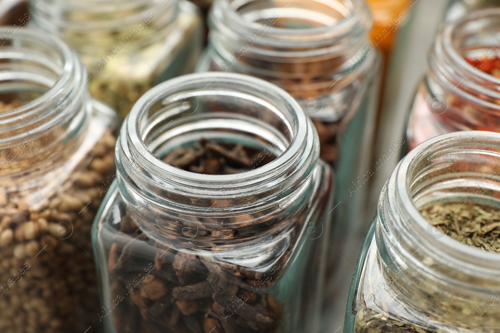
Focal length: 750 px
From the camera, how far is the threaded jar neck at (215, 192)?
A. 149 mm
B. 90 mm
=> A.
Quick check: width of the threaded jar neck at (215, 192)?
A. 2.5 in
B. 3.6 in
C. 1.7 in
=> C.
